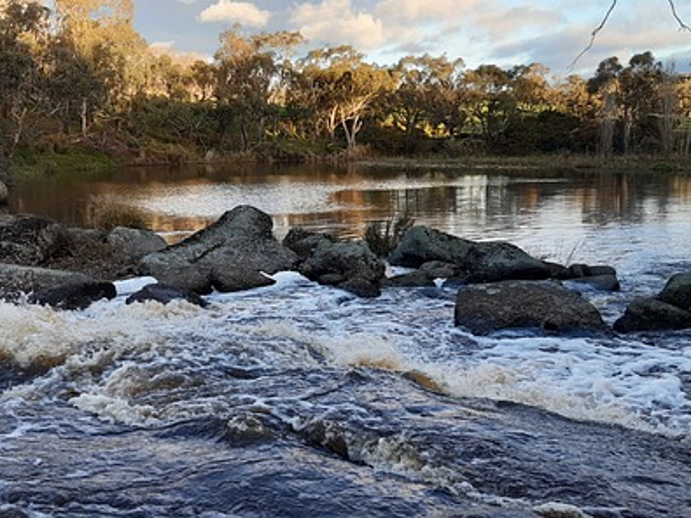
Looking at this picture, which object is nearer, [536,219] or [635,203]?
[536,219]

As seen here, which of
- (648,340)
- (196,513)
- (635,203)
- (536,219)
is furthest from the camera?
(635,203)

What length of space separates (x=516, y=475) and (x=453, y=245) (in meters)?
11.9

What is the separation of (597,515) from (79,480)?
3.22 metres

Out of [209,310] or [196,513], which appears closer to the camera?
[196,513]

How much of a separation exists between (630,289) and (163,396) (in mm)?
9640

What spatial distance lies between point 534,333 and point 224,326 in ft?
12.9

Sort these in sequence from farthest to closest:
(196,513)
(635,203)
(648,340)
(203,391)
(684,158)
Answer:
(684,158) → (635,203) → (648,340) → (203,391) → (196,513)

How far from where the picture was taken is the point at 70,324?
1002 cm

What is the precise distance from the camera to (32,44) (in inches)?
2237

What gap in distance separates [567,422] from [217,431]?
115 inches

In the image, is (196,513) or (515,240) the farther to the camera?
(515,240)

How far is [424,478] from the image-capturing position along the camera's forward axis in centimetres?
558

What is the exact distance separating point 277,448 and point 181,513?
4.11ft

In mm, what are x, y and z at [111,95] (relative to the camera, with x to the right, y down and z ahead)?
(-20004, -13952, 71264)

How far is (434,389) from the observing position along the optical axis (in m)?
8.02

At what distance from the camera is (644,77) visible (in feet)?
240

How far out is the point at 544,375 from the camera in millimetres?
8861

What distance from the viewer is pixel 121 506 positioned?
4964mm

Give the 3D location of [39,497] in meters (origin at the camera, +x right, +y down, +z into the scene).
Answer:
(-1.85, 1.45, 5.05)

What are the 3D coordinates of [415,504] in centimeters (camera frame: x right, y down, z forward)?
(42, 148, 508)

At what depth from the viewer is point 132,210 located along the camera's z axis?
92.3 feet

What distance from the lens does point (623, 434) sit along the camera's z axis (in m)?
6.83
